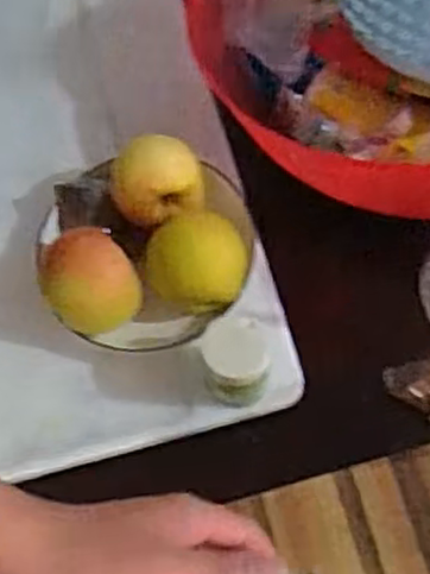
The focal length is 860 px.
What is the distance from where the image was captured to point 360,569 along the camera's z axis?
0.628 metres

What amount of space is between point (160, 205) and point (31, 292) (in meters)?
0.135

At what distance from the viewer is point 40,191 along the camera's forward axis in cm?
75.9

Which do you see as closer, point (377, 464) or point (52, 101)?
point (377, 464)

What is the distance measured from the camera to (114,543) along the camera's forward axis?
42.9cm

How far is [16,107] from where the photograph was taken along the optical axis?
0.815 meters

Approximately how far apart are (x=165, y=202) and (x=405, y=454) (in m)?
0.270

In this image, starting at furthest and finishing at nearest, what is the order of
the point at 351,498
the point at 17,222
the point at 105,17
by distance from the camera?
the point at 105,17, the point at 17,222, the point at 351,498

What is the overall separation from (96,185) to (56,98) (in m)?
0.144

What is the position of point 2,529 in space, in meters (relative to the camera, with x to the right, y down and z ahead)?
(-0.104, 0.119, 0.419)

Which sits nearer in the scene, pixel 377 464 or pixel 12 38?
pixel 377 464

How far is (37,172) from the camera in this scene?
773mm

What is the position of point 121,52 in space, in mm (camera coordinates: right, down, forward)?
(-86, -217, 817)

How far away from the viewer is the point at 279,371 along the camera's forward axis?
2.194 feet

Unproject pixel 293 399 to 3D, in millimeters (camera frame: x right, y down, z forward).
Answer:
(63, 91, 678)

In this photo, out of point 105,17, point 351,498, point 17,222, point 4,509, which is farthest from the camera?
point 105,17

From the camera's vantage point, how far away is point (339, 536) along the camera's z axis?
636 millimetres

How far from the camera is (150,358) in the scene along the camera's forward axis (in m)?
0.684

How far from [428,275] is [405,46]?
0.562 ft

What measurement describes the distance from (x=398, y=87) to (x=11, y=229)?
0.344 metres

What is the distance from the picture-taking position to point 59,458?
0.656m

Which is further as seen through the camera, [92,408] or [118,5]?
[118,5]

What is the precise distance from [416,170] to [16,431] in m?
0.359
